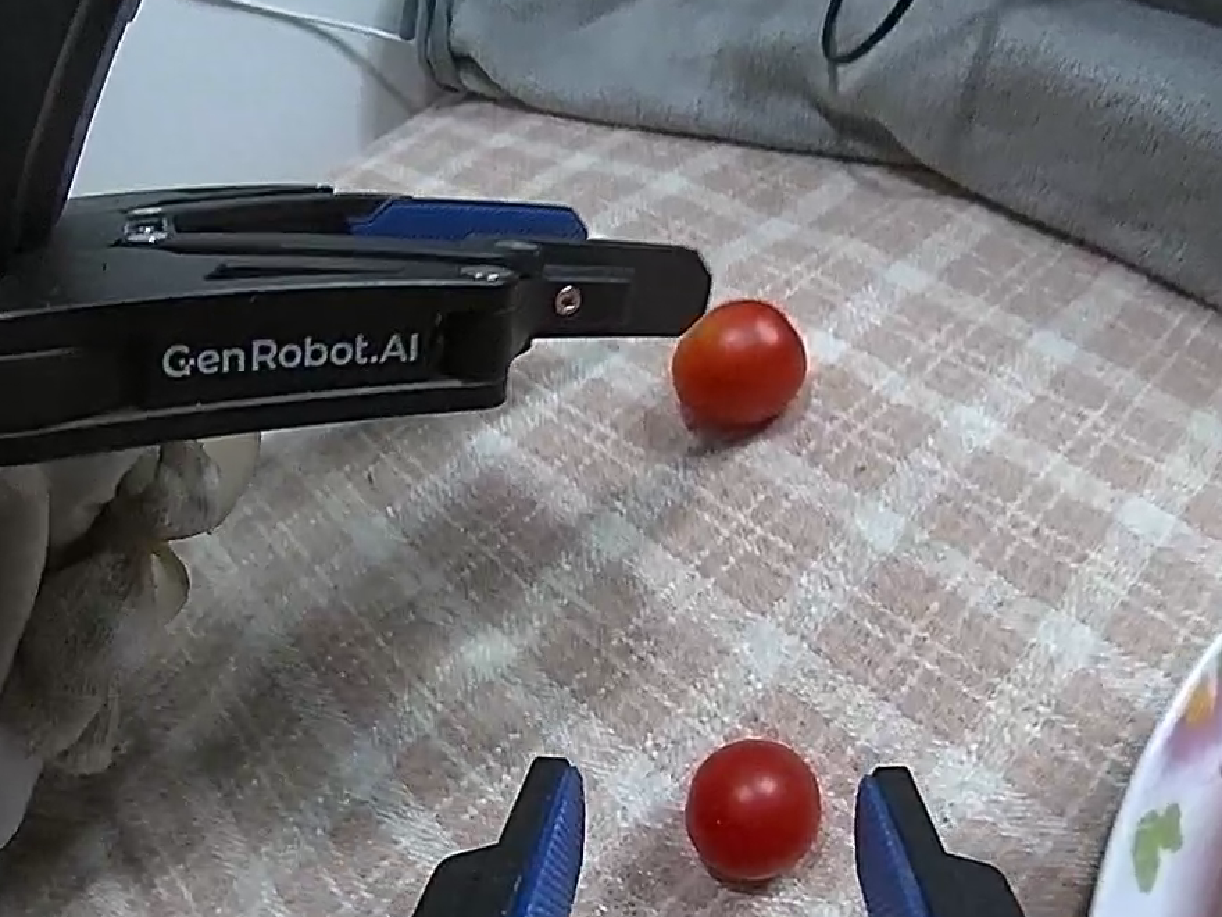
To pick up the cherry tomato located at (753, 799), how wide is it across? 2.4 cm
Compare the cherry tomato located at (753, 799) with the floral white plate located at (1169, 887): which one is closer to the camera? The floral white plate
How far do you reckon the floral white plate located at (1169, 887) is from the cherry tomato located at (753, 799)? 7.1 cm
